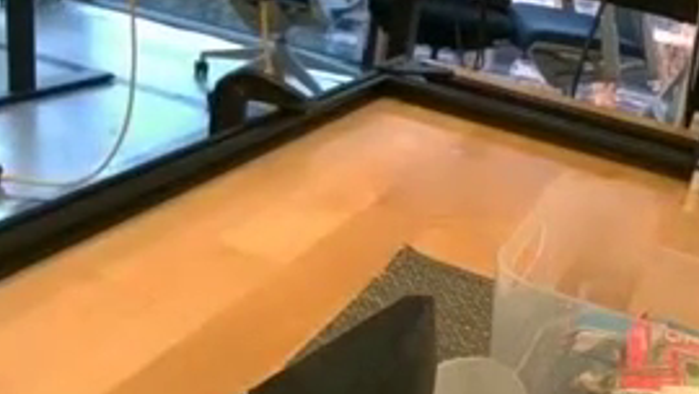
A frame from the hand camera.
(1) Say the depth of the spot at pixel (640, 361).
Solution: I'd estimate 346 millimeters.
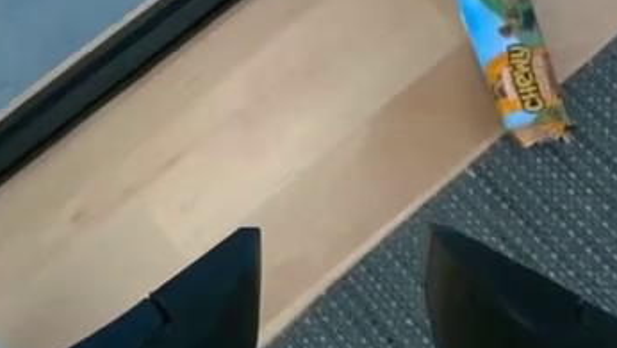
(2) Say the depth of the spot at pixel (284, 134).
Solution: I'd estimate 304 millimeters.
